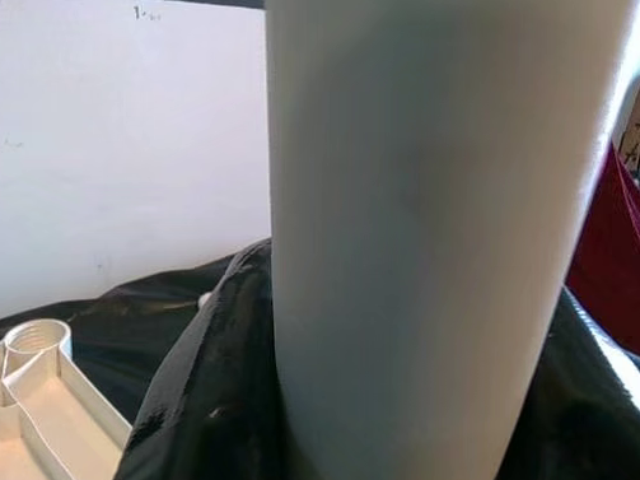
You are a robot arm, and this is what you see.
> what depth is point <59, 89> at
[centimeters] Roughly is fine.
Maybe 60 cm.
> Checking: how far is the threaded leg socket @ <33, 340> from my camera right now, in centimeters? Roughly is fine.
About 56 cm.
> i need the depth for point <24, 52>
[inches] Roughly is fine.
22 in from the camera.
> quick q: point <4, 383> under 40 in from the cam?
yes
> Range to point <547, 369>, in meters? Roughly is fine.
Around 0.06 m.
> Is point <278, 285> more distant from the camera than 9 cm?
no
